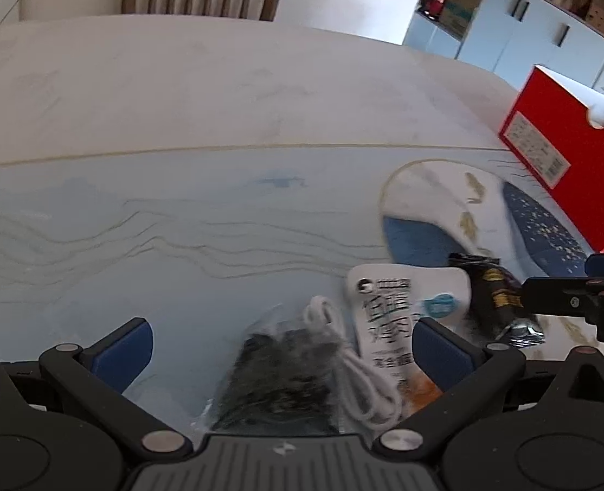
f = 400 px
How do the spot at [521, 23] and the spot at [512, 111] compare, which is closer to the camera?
the spot at [512, 111]
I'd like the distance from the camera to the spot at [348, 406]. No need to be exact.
7 inches
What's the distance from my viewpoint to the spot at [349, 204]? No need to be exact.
11 inches
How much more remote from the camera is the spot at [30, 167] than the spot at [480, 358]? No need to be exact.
5 inches
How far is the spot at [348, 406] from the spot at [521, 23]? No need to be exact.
104 inches
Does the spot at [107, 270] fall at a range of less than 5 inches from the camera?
no
